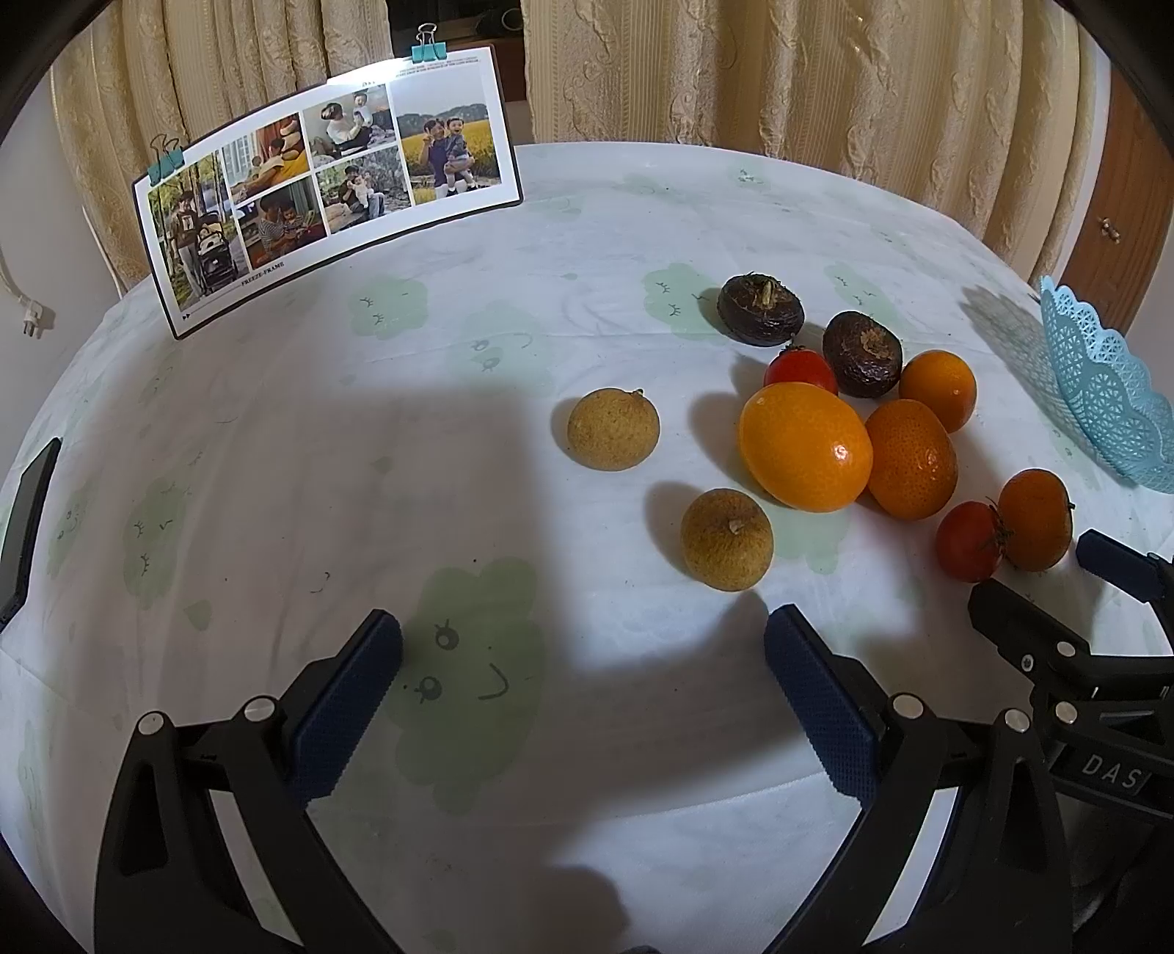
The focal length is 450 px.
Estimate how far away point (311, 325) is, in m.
0.210
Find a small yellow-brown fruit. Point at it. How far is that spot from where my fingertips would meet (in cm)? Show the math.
Where the fingertips would meet: at (581, 601), depth ≈ 13.1 cm
Small yellow-brown fruit: at (727, 541), depth ≈ 10.6 cm
Ahead = object depth - fingertip depth = 10.6 - 13.1 = -2.5 cm
Right of the fingertips ≈ 3.6 cm
Down from the fingertips ≈ -2.1 cm
Total distance = √(ahead² + right² + down²) = √((-2.5)² + 3.6² + (-2.1)²) = 4.9 cm
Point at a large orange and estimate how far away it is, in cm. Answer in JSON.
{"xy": [805, 445], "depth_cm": 11.5}
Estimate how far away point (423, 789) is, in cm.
8.9
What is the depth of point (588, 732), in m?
0.099
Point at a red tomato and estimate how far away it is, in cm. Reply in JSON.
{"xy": [805, 365], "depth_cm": 14.2}
